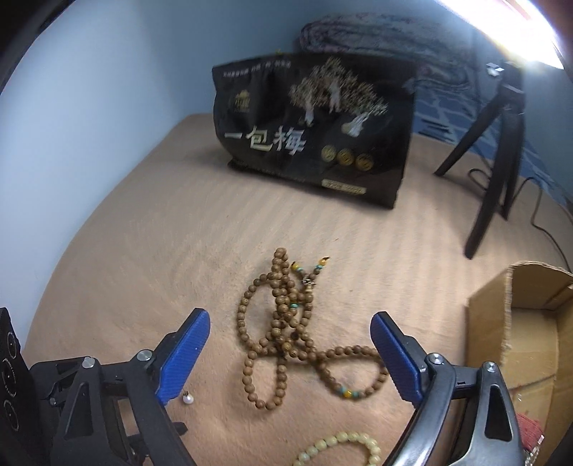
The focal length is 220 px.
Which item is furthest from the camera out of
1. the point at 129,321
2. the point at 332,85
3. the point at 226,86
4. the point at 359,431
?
the point at 226,86

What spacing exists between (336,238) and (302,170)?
8.8 cm

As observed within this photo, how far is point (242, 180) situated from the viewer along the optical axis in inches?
10.81

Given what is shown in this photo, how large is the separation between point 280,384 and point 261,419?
0.107 ft

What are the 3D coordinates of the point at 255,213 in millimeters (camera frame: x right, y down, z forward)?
(-36, -40, 237)

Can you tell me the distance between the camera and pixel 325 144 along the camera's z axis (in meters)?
0.202

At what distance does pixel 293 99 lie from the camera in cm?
18.8

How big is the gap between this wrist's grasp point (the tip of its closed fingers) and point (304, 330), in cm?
2.8

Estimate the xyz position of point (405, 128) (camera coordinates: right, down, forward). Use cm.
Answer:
(10.1, -10.4, 14.9)

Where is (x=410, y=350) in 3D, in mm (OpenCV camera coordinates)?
(50, 41, 73)

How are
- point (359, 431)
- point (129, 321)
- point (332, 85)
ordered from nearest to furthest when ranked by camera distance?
point (359, 431)
point (332, 85)
point (129, 321)

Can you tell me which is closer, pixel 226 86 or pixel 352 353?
pixel 352 353

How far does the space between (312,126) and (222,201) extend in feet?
0.450

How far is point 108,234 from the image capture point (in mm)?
266

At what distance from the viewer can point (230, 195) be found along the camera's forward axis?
0.262m

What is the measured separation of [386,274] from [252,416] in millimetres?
156

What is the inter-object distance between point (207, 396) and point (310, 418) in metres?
0.079

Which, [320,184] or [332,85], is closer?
[332,85]

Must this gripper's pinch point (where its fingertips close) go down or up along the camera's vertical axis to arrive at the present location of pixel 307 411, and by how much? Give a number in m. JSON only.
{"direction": "down", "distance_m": 0.076}

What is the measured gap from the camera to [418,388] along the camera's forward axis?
2.22 inches

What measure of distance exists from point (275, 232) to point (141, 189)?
27.7cm

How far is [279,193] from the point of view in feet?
0.819

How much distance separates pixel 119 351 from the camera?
16.1 cm

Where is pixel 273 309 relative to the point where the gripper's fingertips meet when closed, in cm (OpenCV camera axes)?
(-1.3, 1.2, 4.3)

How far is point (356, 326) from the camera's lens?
154 millimetres

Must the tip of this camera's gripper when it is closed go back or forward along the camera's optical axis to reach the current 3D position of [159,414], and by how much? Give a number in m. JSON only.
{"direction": "back", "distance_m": 0.087}

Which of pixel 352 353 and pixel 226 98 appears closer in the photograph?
pixel 352 353
